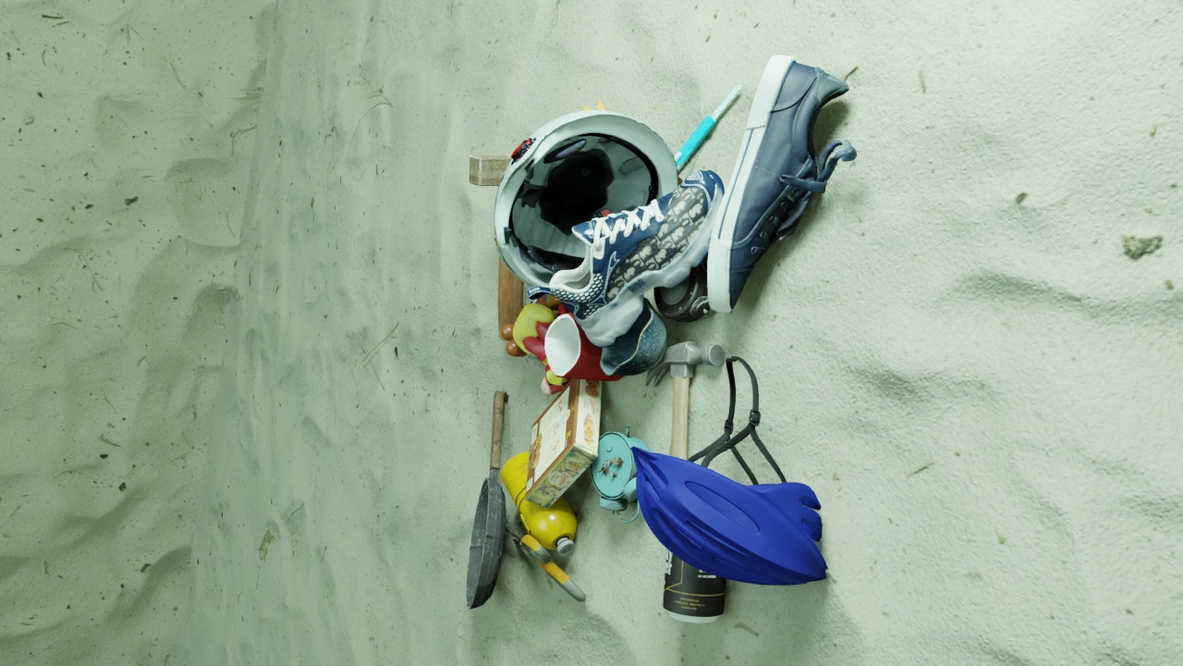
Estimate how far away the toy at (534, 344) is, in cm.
125.9
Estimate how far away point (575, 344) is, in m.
1.147
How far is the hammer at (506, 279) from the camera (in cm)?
135.1
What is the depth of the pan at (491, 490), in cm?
136.4
